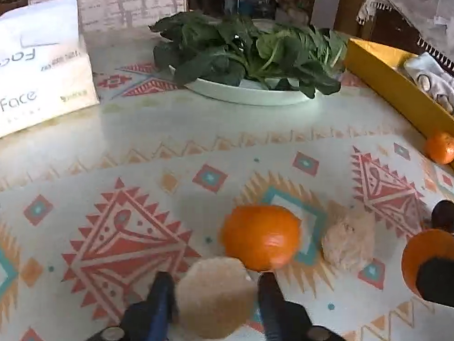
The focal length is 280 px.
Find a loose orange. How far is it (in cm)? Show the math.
Location: (261, 236)
Endpoints: (219, 236), (301, 239)
Size in the image = sqrt((301 - 219)**2 + (239 - 236)**2) = 82 px
Physical size ~ 3.7 cm
Depth = focal length * physical size / size in the image = 280 * 3.7 / 82 = 12.6 cm
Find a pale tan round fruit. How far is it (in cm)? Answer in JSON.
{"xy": [215, 297], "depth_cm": 10.8}
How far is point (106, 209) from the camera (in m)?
0.156
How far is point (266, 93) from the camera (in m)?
0.216
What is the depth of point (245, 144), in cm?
20.0
